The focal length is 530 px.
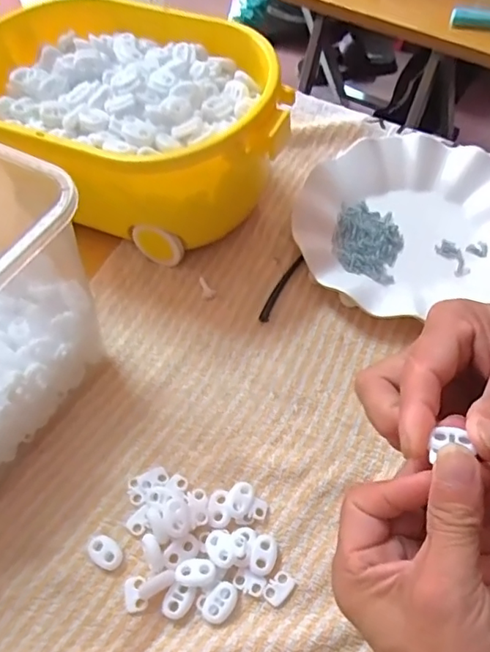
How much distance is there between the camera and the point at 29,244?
250 mm

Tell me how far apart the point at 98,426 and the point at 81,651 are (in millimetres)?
137

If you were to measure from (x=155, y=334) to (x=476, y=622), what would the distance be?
0.277 meters

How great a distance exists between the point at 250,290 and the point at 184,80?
0.510 ft

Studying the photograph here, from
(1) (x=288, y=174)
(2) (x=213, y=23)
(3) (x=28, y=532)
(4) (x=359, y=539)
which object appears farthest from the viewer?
(1) (x=288, y=174)

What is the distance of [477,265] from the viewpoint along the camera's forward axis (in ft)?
1.335

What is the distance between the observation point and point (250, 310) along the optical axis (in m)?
0.398

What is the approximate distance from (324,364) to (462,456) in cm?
16.3

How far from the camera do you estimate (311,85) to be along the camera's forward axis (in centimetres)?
136.0

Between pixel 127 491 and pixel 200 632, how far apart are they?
9.4 centimetres

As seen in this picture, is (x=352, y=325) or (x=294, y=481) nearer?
(x=294, y=481)

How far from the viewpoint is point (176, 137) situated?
0.378 m

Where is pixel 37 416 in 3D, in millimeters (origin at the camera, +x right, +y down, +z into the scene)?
(-126, 57, 328)

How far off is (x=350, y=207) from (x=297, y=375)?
0.161 metres

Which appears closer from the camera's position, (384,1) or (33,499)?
(33,499)

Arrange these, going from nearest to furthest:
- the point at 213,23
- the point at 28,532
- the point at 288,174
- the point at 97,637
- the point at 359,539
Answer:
the point at 359,539 < the point at 97,637 < the point at 28,532 < the point at 213,23 < the point at 288,174

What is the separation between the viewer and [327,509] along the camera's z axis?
0.307 m

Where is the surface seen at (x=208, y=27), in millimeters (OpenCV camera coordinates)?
(-26, -221, 424)

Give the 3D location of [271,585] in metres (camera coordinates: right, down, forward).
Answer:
(0.015, 0.146, 0.283)

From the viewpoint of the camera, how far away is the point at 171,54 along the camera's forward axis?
16.83 inches

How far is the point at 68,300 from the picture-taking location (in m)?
0.326

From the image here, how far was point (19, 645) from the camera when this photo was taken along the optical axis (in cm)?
28.0

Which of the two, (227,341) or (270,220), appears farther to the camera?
(270,220)
